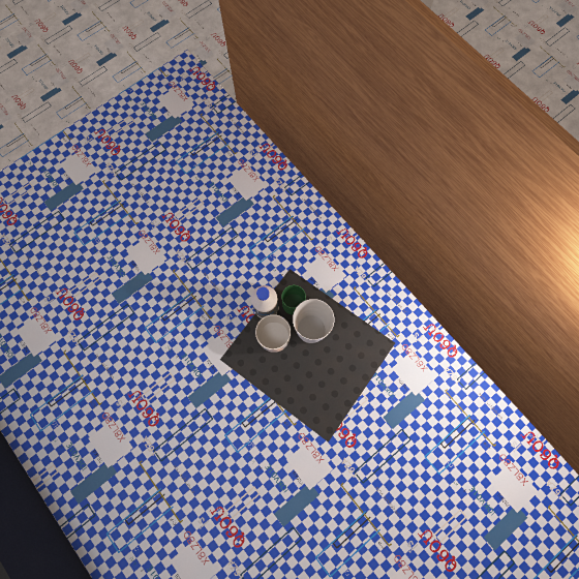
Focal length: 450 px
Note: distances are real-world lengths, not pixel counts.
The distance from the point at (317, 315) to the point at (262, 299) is 19.8 centimeters.
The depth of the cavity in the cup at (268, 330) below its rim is 7.3 centimeters.
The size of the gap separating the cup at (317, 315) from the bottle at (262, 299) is 5.3 centimeters.
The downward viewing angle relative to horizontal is 75°.
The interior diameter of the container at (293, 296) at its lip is 5.8 centimeters.
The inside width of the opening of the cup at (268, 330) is 8.3 centimeters.
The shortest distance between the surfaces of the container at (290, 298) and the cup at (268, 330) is 2.8 centimeters.
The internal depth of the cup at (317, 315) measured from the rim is 13.3 centimeters.
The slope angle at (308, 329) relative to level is 0°.
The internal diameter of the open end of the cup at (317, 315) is 9.5 centimeters.
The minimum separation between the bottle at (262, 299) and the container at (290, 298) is 1.1 centimeters.
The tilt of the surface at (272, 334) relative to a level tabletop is 0°.
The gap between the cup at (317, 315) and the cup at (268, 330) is 1.1 centimeters.
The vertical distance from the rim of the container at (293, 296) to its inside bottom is 8.1 centimeters.
